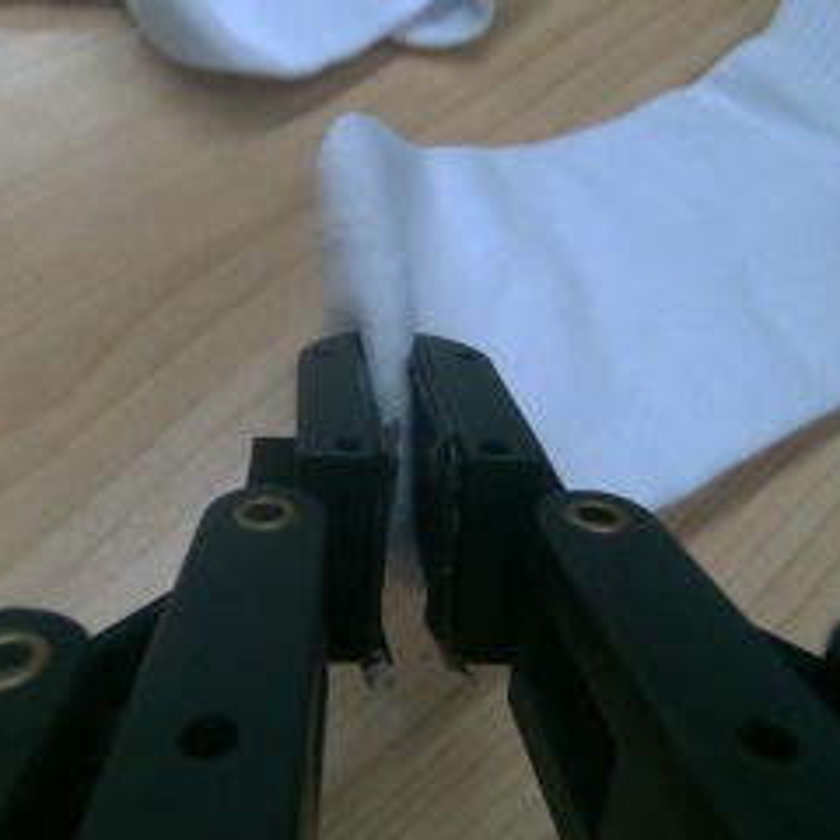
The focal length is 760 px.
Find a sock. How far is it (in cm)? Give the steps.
Location: (278, 40)
Endpoints: (148, 38), (477, 38)
Apparent span = 477 - 148 = 329 px
Physical span ~ 8.1 cm
Depth = focal length * physical span / apparent span = 760 * 8.1 / 329 = 18.7 cm
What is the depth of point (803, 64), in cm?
18.2
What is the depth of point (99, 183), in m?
0.169
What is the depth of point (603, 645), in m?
0.060
